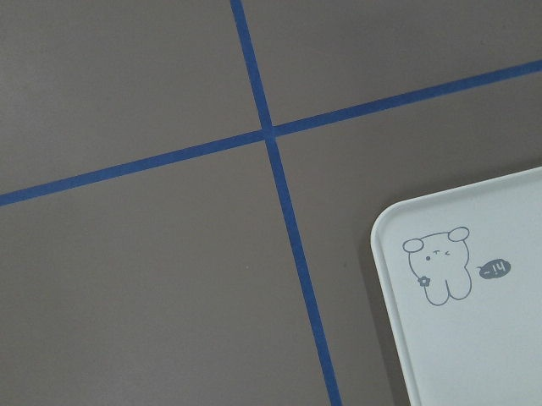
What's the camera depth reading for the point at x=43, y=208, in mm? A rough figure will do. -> about 354 millimeters
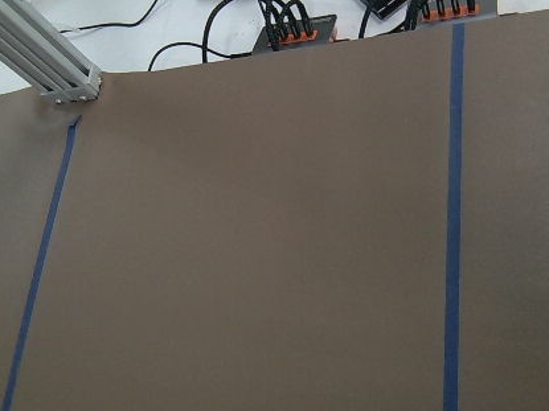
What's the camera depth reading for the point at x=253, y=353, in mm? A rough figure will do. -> about 484 millimeters
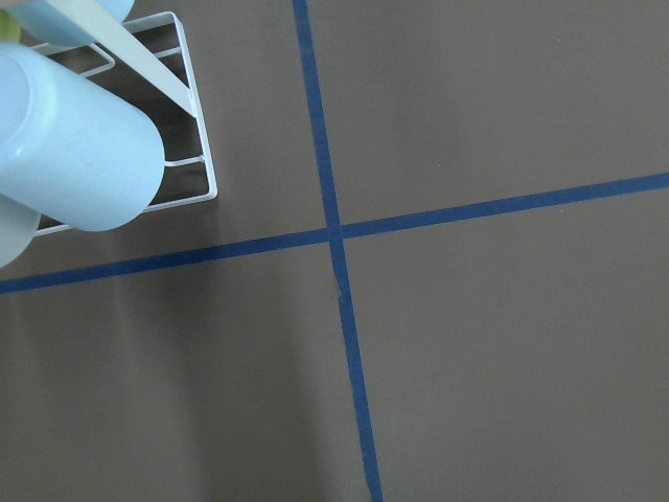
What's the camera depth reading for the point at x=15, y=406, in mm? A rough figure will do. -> about 353 millimeters
